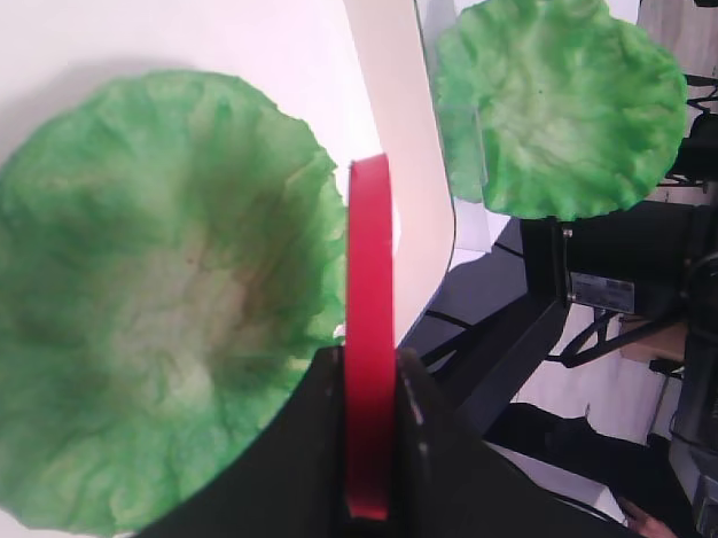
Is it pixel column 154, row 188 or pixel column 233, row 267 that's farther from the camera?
Of pixel column 154, row 188 and pixel column 233, row 267, the one sitting further away is pixel column 233, row 267.
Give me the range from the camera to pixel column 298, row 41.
Looking through the camera, pixel column 298, row 41 is about 18.7 cm away.
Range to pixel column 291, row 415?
Pixel column 291, row 415 is at a depth of 8.9 cm.
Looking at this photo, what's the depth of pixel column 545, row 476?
Measured from the camera, pixel column 545, row 476 is 62.2 cm away.
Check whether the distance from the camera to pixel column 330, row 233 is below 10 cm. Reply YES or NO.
NO.
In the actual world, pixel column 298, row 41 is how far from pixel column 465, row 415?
Between pixel column 298, row 41 and pixel column 465, row 415, the distance is 35.9 cm.
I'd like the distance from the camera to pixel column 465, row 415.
From where the picture was taken, pixel column 465, row 415 is about 46.8 cm away.
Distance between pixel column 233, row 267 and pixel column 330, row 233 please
Going straight from pixel column 233, row 267 to pixel column 330, row 233 covers 4.2 cm.
